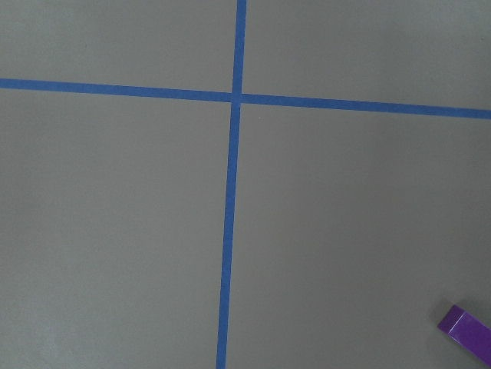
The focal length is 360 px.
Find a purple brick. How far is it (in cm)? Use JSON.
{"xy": [466, 331], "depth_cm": 35.5}
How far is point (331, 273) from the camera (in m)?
0.377
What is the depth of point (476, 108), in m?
0.375
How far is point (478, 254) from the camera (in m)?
0.379
